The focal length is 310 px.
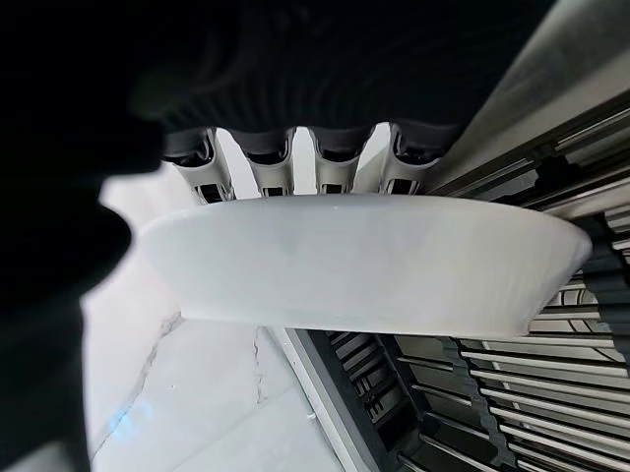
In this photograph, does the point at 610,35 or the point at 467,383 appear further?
the point at 467,383

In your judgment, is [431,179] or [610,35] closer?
[610,35]

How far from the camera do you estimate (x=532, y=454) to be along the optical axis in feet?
0.772

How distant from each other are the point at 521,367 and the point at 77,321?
26.2cm

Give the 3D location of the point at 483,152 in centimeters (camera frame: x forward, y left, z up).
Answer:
(15.3, -9.0, 4.8)

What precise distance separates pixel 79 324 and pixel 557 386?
10.63 inches

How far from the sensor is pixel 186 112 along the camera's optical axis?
0.202 ft

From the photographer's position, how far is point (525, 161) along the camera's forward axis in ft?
0.461

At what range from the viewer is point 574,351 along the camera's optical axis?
18.1 centimetres

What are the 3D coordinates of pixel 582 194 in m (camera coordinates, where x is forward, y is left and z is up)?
(0.126, -0.115, 0.023)

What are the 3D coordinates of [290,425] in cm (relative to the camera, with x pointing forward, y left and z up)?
(48.4, 1.4, -27.1)

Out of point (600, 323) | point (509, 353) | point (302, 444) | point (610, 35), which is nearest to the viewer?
point (610, 35)

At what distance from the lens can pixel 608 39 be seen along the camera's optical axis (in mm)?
98

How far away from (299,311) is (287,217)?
44mm

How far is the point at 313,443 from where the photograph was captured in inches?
19.01

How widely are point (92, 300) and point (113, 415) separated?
0.545ft

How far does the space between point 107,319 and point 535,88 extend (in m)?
0.503

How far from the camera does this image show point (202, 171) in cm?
11.4

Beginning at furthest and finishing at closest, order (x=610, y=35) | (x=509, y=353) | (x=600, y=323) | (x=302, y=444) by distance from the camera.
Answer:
(x=302, y=444)
(x=509, y=353)
(x=600, y=323)
(x=610, y=35)

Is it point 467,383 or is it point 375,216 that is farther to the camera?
point 467,383

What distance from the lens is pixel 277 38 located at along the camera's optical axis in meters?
0.048

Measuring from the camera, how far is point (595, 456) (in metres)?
0.195
